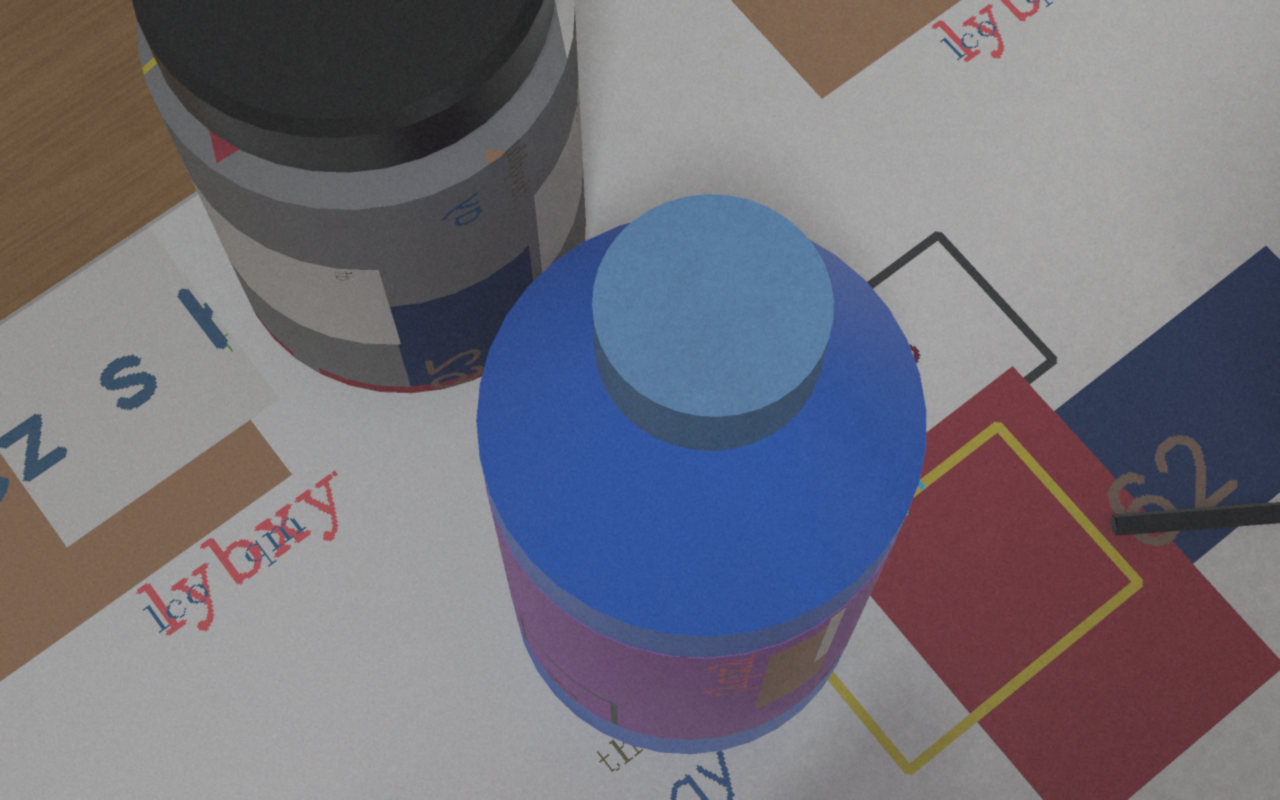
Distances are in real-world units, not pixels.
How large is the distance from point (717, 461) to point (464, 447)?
0.133 meters

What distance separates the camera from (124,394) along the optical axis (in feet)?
1.241

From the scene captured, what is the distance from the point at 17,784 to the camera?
0.352 m

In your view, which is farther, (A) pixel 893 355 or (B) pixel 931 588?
(B) pixel 931 588

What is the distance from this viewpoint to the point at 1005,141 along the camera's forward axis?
39.8 centimetres

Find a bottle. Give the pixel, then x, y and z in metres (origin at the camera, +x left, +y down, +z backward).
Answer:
(696, 469), at (-0.007, 0.009, -0.251)

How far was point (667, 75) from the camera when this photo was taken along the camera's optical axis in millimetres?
403

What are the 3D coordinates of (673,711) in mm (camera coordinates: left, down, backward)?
(-6, 51, -317)

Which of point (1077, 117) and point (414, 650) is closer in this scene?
point (414, 650)

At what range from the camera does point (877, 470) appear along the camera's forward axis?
26.6 centimetres

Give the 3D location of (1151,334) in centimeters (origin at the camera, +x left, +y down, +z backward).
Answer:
(-10.2, -1.3, -38.4)

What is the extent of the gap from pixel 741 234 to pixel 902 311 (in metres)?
0.149

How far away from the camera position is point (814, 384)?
0.246m

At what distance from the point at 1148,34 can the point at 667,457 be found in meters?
0.207

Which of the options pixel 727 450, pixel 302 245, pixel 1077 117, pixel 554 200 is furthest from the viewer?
pixel 1077 117

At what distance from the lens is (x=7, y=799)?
0.351 metres

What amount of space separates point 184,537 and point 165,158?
78.9 centimetres

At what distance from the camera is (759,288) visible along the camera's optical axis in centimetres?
24.0
